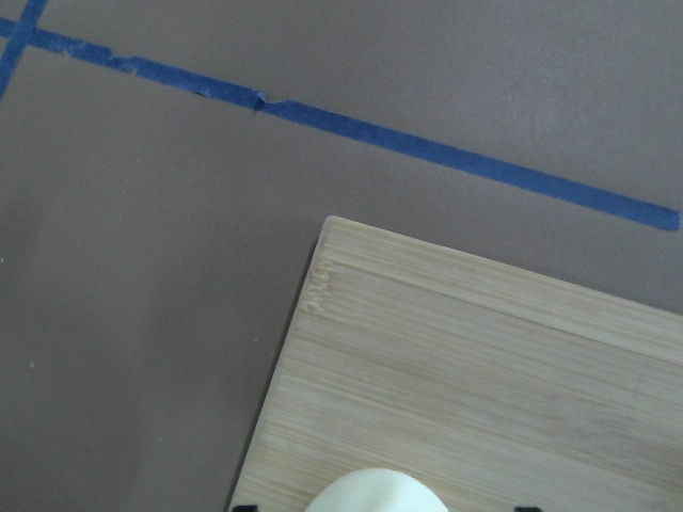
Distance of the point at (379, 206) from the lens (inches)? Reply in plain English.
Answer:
The camera is separated from the point at (379, 206) by 8.8 inches.
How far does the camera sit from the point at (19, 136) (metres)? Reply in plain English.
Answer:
The point at (19, 136) lies at roughly 0.235 metres from the camera.
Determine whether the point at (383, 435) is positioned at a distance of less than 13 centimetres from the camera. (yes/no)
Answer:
No.
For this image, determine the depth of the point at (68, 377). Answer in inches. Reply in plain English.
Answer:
In camera coordinates, the point at (68, 377) has a depth of 8.4 inches.
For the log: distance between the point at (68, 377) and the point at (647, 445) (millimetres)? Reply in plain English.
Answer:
The 3D distance between the point at (68, 377) and the point at (647, 445) comes to 237 millimetres.
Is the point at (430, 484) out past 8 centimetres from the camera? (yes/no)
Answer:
Yes.
